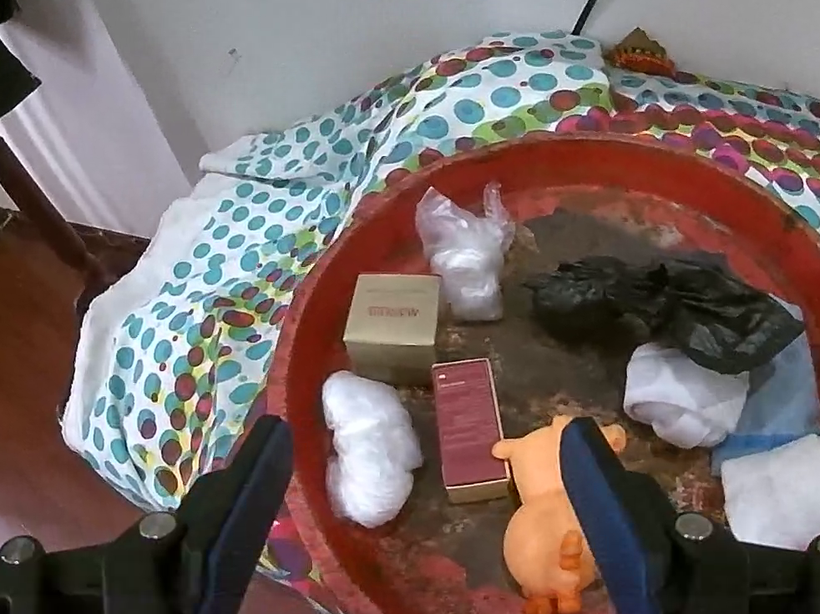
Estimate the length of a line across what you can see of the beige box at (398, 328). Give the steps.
Real span ≈ 4.4 cm
Edge pixels: (345, 325), (435, 331)
Apparent span = √((435 − 345)² + (331 − 325)²) = 90 px
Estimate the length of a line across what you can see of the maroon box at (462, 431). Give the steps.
Real span ≈ 2.8 cm
Edge pixels: (438, 435), (500, 426)
Apparent span = √((500 − 438)² + (435 − 426)²) = 63 px
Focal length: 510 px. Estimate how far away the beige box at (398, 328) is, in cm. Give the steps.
Distance = focal length × real span / apparent span = 510 × 4.4 / 90 = 24.9 cm
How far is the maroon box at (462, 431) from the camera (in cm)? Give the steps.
Distance = focal length × real span / apparent span = 510 × 2.8 / 63 = 22.7 cm
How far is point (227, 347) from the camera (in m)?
0.392
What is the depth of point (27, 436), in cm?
99.6
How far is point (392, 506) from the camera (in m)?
0.205
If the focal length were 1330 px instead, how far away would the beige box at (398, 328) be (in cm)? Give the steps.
Distance = focal length × real span / apparent span = 1330 × 4.4 / 90 = 65.0 cm
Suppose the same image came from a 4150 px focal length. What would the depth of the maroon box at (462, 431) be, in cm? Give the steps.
Distance = focal length × real span / apparent span = 4150 × 2.8 / 63 = 184.4 cm
